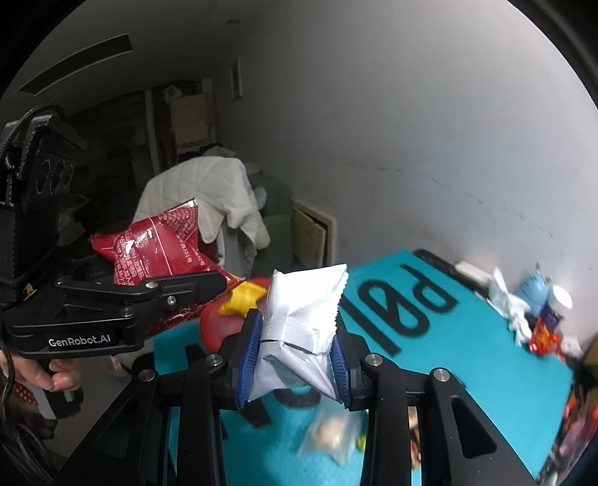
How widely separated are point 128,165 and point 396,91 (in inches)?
139.47

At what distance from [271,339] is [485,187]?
22.58 inches

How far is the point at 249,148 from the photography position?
5.605ft

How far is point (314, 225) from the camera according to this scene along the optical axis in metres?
1.074

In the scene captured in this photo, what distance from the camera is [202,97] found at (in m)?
2.264

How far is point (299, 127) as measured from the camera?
3.297 ft

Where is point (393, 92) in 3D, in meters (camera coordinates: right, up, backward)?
(0.292, 0.481, -0.505)

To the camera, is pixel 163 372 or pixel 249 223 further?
pixel 249 223

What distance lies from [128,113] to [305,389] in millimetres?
3791

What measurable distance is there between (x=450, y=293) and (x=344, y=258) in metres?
0.615

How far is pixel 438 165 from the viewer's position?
481 millimetres

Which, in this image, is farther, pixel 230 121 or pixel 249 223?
pixel 230 121

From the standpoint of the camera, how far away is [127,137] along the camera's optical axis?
2.360 metres

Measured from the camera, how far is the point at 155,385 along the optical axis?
6.0 centimetres

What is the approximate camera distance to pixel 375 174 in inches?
27.55

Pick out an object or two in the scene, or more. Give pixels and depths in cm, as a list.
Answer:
- white snack packet [303,314]: 9.6 cm
- yellow packet [243,295]: 35.4 cm
- teal mat [467,337]: 30.9 cm

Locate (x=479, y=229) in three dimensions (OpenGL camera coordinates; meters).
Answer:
(0.453, 0.065, -0.426)

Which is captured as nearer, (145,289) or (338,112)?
(145,289)
